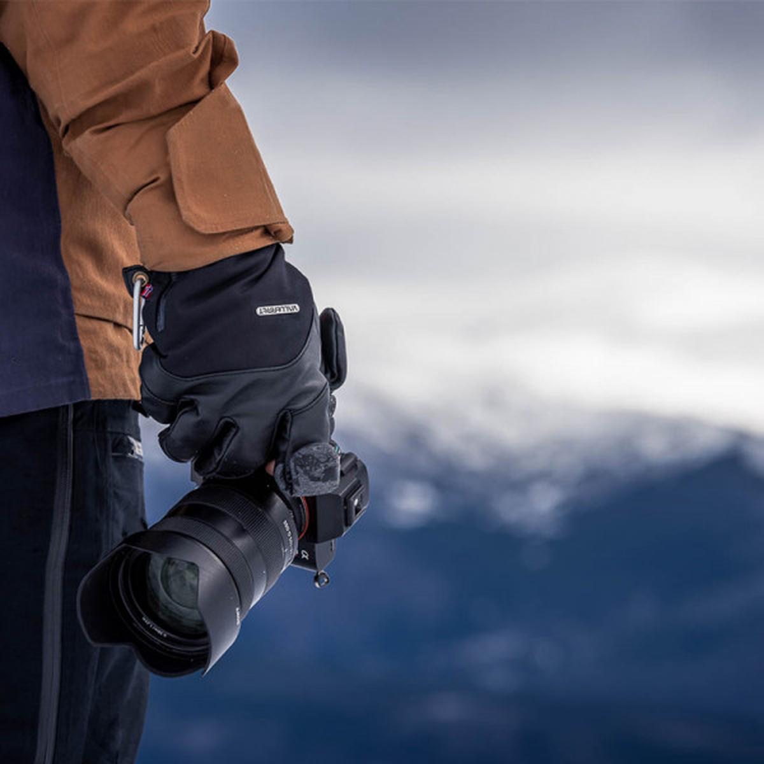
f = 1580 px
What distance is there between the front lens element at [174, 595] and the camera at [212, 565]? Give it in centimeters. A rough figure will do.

5 cm

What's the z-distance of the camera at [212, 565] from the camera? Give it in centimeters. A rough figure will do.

The camera is 87 cm from the camera at [212, 565].

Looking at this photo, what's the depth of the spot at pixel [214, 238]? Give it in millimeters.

Around 866 mm.

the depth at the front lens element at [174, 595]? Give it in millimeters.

Maybe 909 mm.

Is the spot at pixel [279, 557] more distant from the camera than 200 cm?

no

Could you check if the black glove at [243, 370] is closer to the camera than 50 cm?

no

